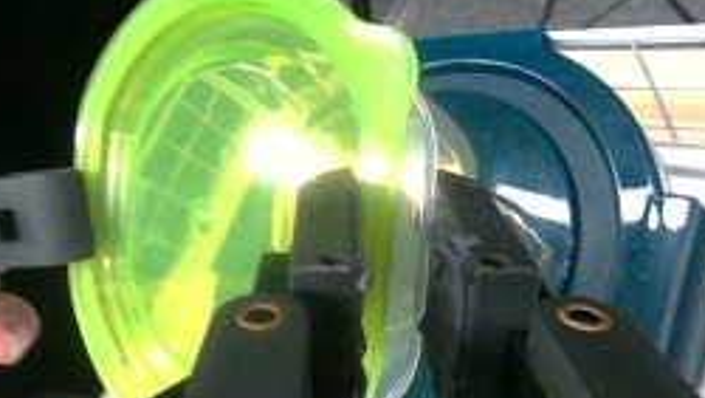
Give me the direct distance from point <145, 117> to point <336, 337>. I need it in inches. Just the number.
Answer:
4.3
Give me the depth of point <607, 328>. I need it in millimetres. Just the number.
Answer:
69
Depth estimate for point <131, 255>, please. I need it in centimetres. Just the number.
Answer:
16.7
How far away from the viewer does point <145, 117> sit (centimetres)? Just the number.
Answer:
16.3
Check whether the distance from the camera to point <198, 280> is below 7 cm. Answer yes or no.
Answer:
no
